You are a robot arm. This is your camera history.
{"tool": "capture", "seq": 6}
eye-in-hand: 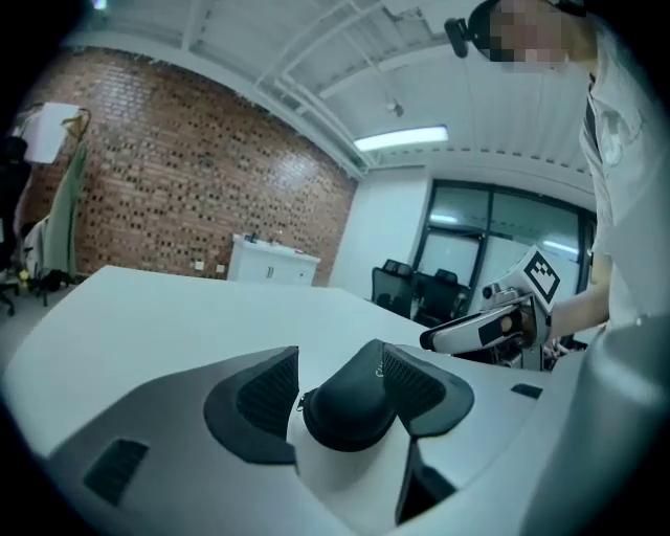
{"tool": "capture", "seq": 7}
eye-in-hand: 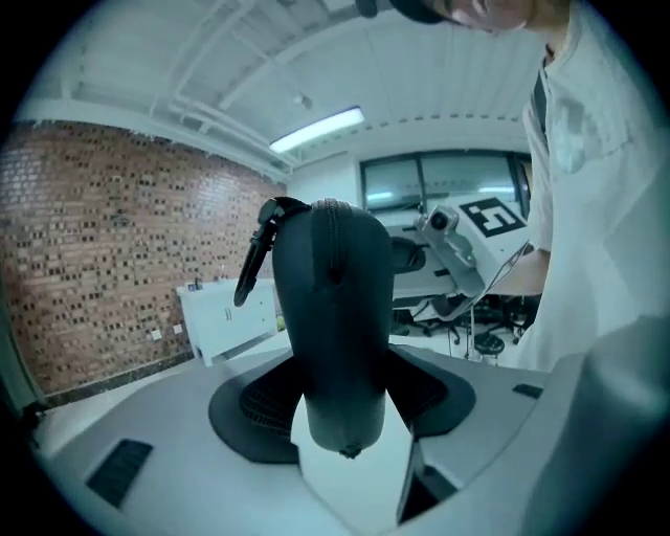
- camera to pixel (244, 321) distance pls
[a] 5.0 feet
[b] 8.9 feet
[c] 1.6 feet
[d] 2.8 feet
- a
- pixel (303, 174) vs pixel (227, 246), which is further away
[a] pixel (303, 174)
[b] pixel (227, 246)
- a
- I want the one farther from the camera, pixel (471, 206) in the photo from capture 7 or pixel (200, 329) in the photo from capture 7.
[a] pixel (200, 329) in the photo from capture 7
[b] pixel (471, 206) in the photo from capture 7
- a
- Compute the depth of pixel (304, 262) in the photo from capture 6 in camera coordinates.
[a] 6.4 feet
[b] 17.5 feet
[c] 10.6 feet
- a
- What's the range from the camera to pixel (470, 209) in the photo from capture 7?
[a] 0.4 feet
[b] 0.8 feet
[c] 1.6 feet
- a
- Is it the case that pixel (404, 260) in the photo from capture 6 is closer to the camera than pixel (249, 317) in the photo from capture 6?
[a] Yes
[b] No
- b
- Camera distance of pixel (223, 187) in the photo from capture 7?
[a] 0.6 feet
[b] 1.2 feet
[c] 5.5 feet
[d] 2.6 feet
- c
